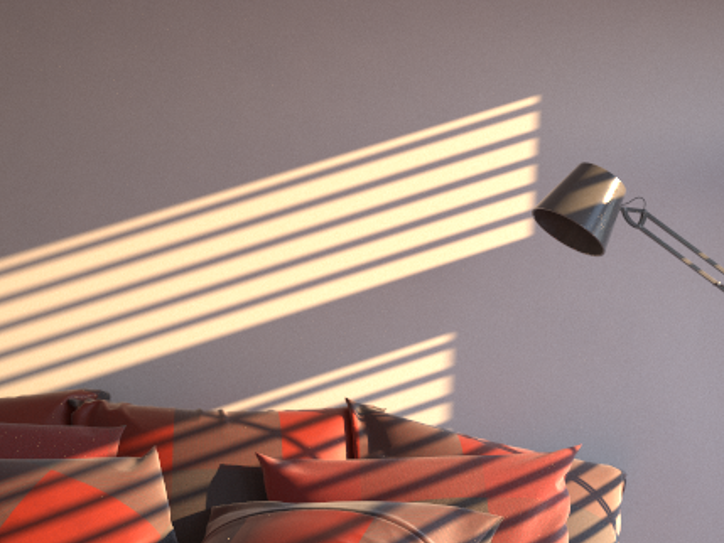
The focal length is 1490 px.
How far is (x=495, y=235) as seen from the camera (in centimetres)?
396

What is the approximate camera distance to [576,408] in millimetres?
3942

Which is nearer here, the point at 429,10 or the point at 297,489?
the point at 297,489

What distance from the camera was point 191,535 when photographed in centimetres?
336

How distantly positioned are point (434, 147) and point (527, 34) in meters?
0.39

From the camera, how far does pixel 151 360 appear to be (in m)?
3.87

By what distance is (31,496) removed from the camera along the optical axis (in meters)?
3.10

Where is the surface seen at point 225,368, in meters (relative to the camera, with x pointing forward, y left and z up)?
(3.89, 0.35, -0.25)

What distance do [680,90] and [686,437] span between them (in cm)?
94

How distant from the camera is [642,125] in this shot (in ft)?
13.2

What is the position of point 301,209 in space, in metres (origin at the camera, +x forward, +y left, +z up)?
(3.93, 0.16, 0.16)

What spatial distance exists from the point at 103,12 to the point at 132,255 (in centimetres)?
62

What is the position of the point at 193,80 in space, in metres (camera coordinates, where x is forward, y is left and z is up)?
(3.94, 0.43, 0.49)

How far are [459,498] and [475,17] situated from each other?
1.38 metres

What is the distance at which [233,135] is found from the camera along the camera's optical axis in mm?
3934

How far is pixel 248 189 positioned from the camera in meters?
3.92

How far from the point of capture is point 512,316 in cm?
395

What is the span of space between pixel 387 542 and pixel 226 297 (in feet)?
3.71

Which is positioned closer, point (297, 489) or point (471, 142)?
point (297, 489)

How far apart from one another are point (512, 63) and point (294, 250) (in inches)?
30.1

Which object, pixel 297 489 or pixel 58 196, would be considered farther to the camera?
pixel 58 196
